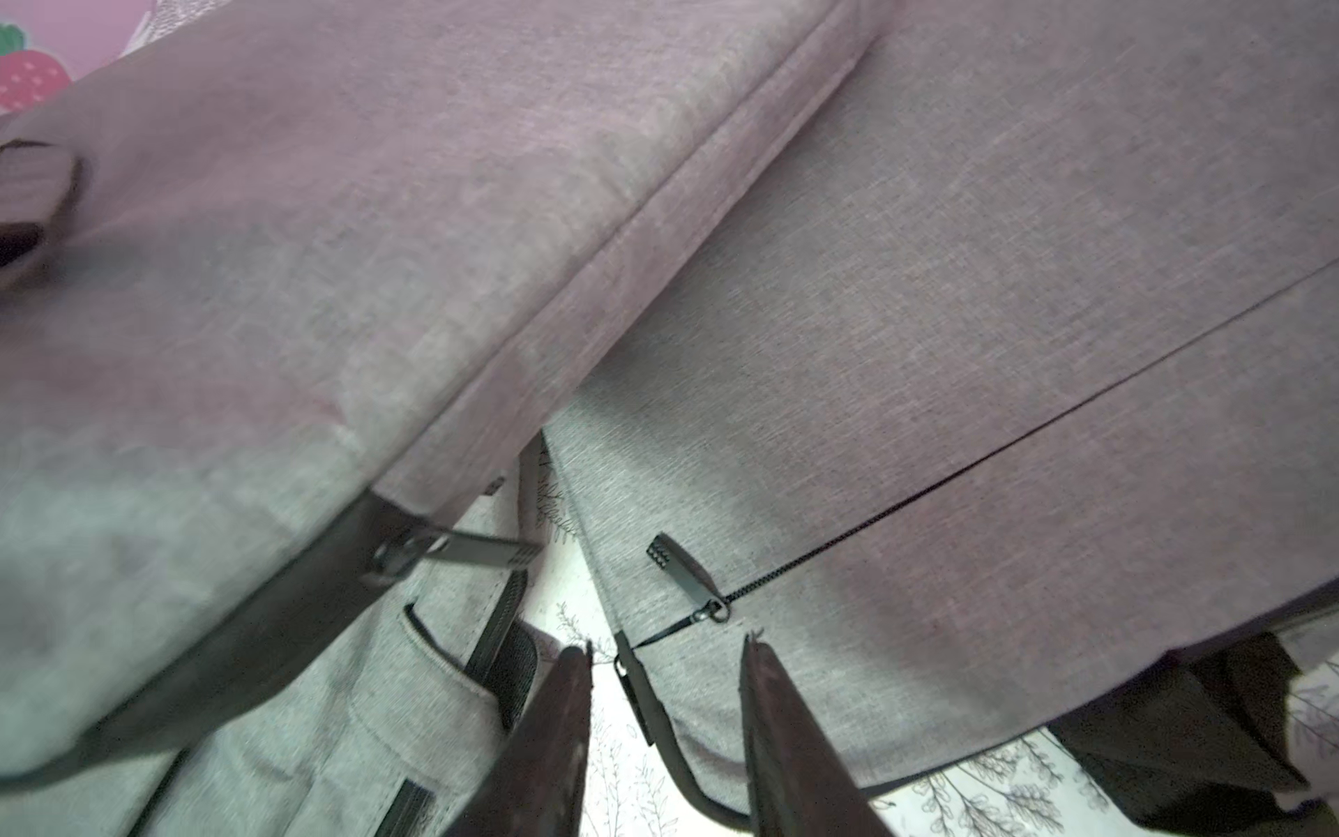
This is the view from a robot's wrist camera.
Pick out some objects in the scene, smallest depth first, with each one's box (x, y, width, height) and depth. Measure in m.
1. gray fabric backpack: [0, 0, 879, 793], 0.097 m
2. gray fabric backpack: [545, 0, 794, 826], 0.147 m
3. gray fabric backpack: [0, 472, 542, 365], 0.177 m

